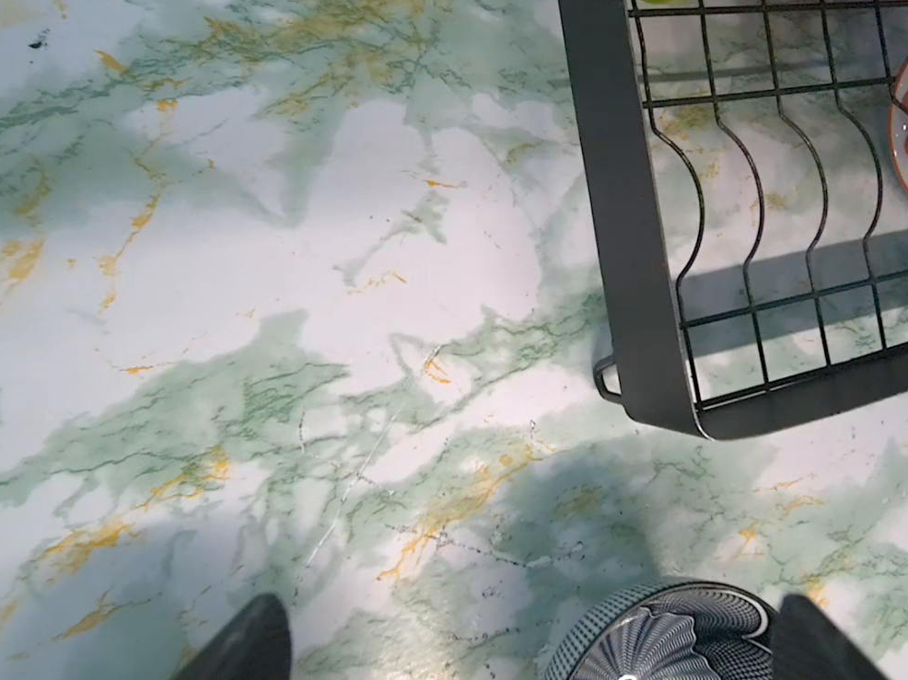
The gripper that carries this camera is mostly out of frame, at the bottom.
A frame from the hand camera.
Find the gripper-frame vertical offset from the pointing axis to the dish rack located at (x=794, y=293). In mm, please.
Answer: It's 60 mm down in the gripper's frame.
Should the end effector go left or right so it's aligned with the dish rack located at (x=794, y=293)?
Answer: Looks like right.
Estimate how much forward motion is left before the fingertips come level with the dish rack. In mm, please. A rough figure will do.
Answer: Approximately 215 mm.
